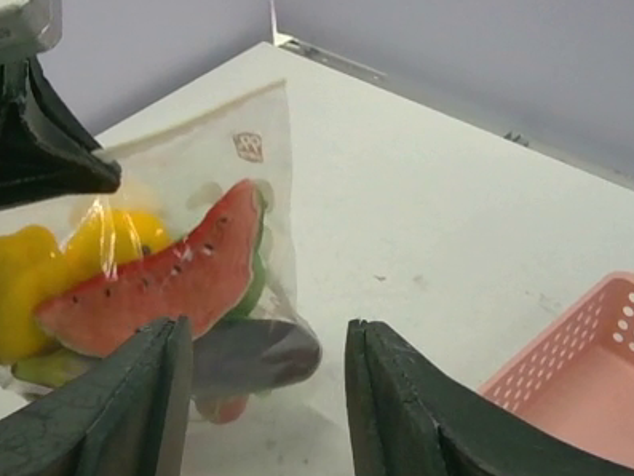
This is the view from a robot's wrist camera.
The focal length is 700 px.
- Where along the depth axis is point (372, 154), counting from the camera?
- roughly 848 millimetres
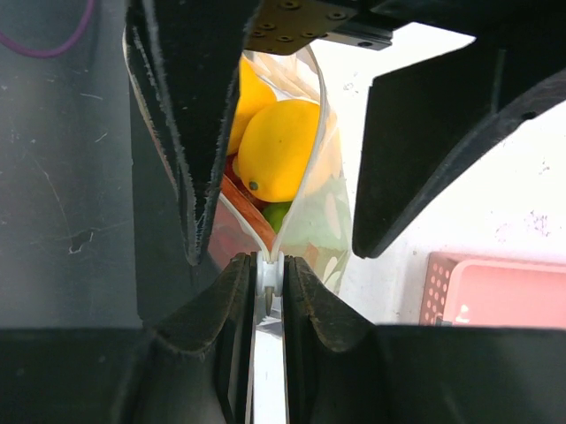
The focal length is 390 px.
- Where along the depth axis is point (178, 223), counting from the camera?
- roughly 435 millimetres
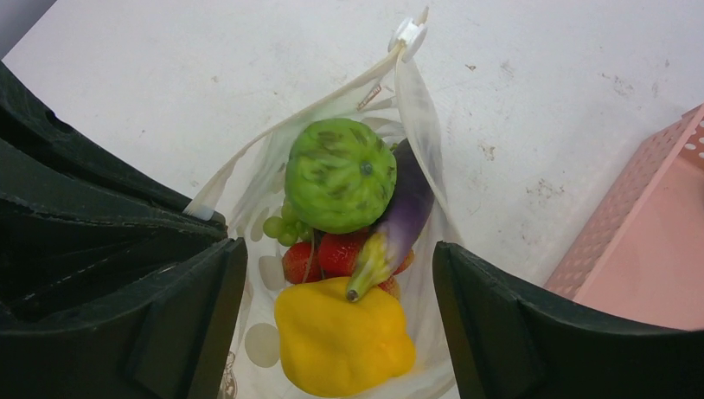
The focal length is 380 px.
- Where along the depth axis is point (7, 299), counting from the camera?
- roughly 117 millimetres
